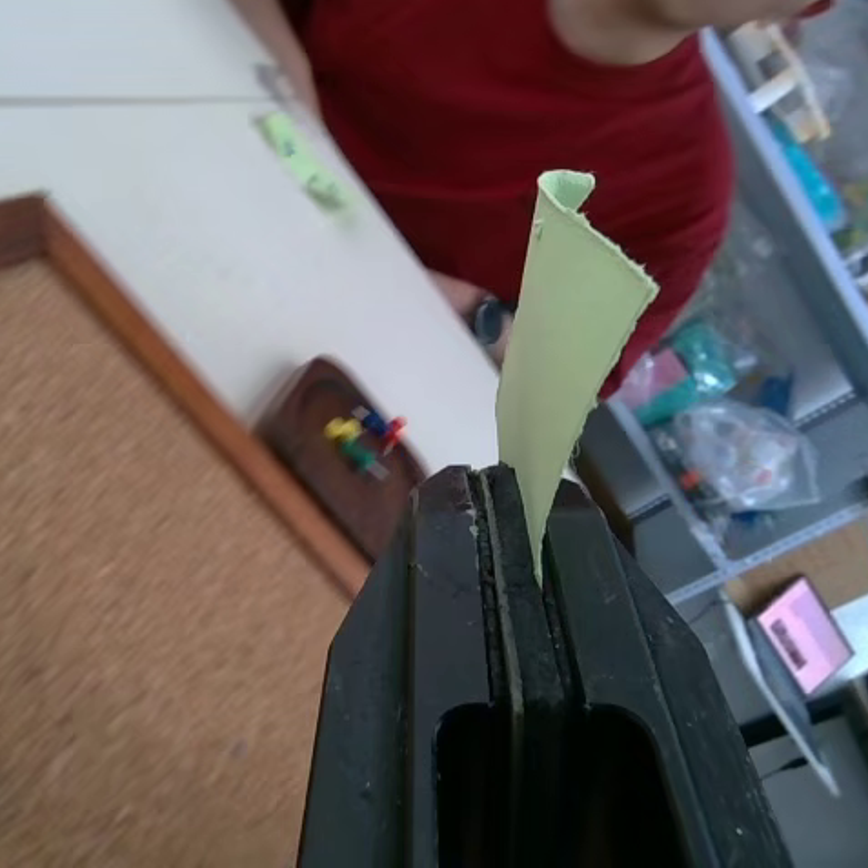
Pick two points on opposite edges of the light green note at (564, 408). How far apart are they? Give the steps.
True size ≈ 3.3 cm
Opposite edges: (535, 561), (598, 236)
Apparent size = √((598 − 535)² + (561 − 236)²) = 331 px
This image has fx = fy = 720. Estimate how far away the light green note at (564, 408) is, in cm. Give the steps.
Depth = focal length × true size ÷ apparent size = 720 × 3.3 ÷ 331 = 7.2 cm
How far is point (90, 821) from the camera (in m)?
0.132
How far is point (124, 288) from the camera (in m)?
0.214
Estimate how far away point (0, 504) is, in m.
0.151
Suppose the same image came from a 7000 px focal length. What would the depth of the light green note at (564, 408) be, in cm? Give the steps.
Depth = focal length × true size ÷ apparent size = 7000 × 3.3 ÷ 331 = 69.8 cm
